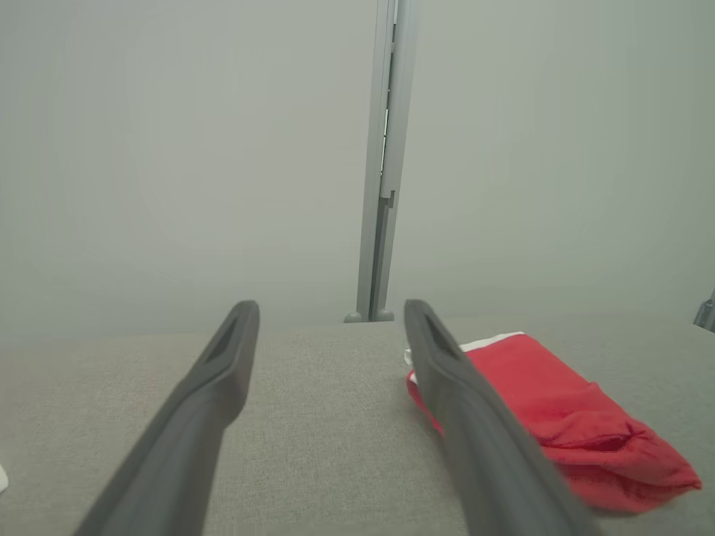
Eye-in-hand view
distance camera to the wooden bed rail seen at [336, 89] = no wooden bed rail visible
